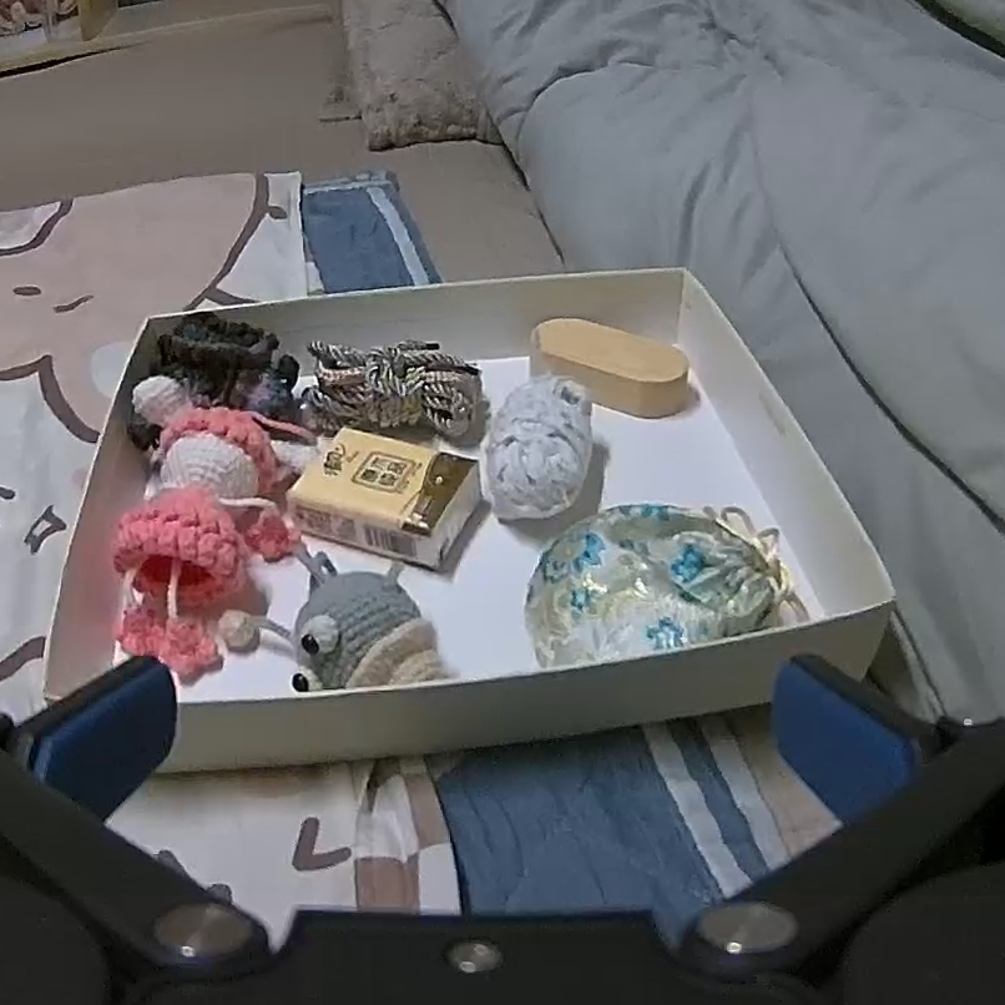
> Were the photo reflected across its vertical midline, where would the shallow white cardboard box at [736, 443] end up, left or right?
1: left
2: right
1
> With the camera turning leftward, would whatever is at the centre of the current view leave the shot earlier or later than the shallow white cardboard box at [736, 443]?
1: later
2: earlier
1
